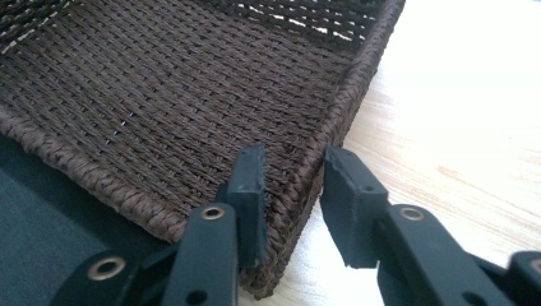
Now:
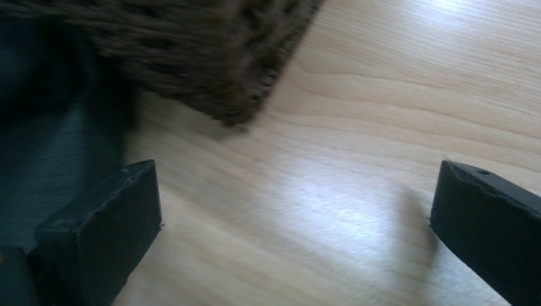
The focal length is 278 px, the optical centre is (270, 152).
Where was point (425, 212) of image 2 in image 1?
out of view
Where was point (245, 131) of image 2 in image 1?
[268, 294]
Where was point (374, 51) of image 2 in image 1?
hidden
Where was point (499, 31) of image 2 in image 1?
hidden
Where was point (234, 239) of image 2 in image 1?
out of view
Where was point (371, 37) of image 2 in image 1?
hidden
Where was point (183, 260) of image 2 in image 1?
out of view
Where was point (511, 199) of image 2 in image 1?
on the gripper
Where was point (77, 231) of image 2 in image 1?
on the gripper
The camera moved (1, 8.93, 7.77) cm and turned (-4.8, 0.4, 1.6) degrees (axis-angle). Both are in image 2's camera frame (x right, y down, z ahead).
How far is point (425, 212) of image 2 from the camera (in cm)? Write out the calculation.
Same point in image 1: out of view, so can't triangulate
Depth by eye ≈ 10.0 cm
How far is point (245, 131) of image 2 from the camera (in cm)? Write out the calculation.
Same point in image 1: (268, 294)
Lens distortion: small
With the camera's turn undone = (268, 294) rotated by (4.8, -0.4, -1.6) degrees = (270, 266)
Disparity in y = 266 - 131 = 135 px
Pixels from centre = 266 - 152 = 114 px
Depth = (focal length · move down - pixels from centre · move ahead) / disparity = (278 · 8.93 - 114 · 7.77) / 135 = (2482.54 - 885.78) / 135 = 1596.76 / 135 = 11.8 cm
